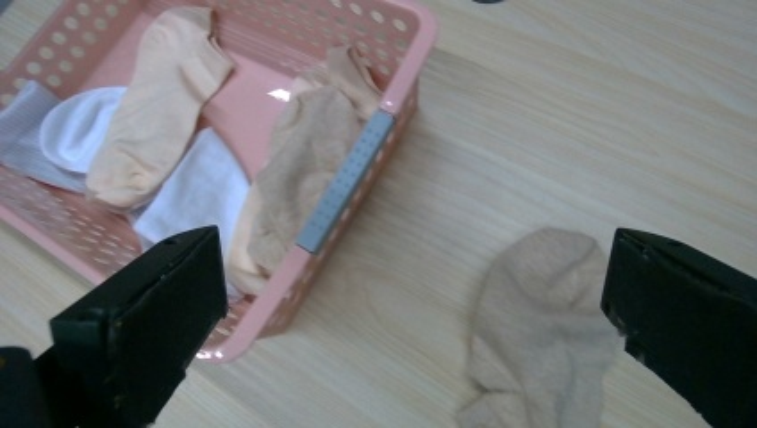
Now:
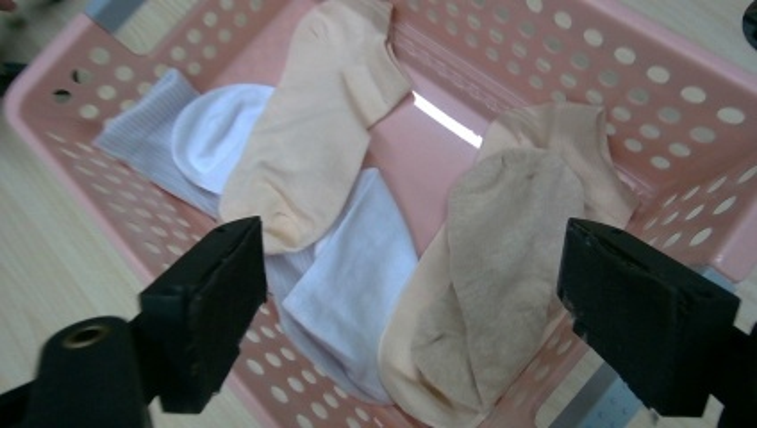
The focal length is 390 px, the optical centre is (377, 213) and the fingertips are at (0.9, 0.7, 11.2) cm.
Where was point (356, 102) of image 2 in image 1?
[192, 84]
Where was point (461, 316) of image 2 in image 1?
[279, 213]
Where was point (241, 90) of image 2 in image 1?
[100, 92]
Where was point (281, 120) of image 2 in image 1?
[133, 108]
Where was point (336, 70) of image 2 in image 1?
[175, 64]
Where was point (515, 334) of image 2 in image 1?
[310, 211]
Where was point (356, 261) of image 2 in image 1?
[196, 192]
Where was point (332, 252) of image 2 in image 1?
[173, 185]
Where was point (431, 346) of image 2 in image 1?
[260, 241]
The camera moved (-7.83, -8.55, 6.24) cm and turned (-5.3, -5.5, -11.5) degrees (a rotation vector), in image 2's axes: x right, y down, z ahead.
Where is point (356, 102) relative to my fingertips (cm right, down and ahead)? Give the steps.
In image 1: (192, 84)
Lens distortion: small
Without the rotation = (192, 84) rotated by (5.3, 5.5, 11.5) degrees = (262, 17)
Shift in x = 262 - 356 = -94 px
Pixels from centre = 262 - 377 = -115 px
Depth = (focal length * move right - pixels from centre * move ahead) / shift = (390 * (-7.83) - (-115) * 6.24) / (-94) = (-3053.7 - (-717.6)) / (-94) = -2336.1 / (-94) = 24.9 cm
Right of the camera = (x - centre x) * depth / focal length = (356 - 377) * 24.9 / 390 = -1.3 cm
Down from the camera = (y - centre y) * depth / focal length = (102 - 213) * 24.9 / 390 = -7.1 cm
From the fingertips = (right, down, depth) - fingertips = (-1.3, -7.1, 24.9) - (0.9, 0.7, 11.2) = (-2.2, -7.8, 13.7) cm
Between the fingers? no
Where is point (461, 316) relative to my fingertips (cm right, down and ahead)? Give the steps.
In image 1: (279, 213)
Lens distortion: small
Without the rotation = (279, 213) rotated by (5.3, 5.5, 11.5) degrees = (323, 162)
Shift in y = 162 - 316 = -154 px
Pixels from centre = 162 - 213 = -51 px
Depth = (focal length * move down - pixels from centre * move ahead) / shift = (390 * (-8.55) - (-51) * 6.24) / (-154) = (-3334.5 - (-318.24)) / (-154) = -3016.26 / (-154) = 19.6 cm
Right of the camera = (x - centre x) * depth / focal length = (461 - 377) * 19.6 / 390 = 4.2 cm
Down from the camera = (y - centre y) * depth / focal length = (316 - 213) * 19.6 / 390 = 5.2 cm
From the fingertips = (right, down, depth) - fingertips = (4.2, 5.2, 19.6) - (0.9, 0.7, 11.2) = (3.3, 4.5, 8.4) cm
Between the fingers? no
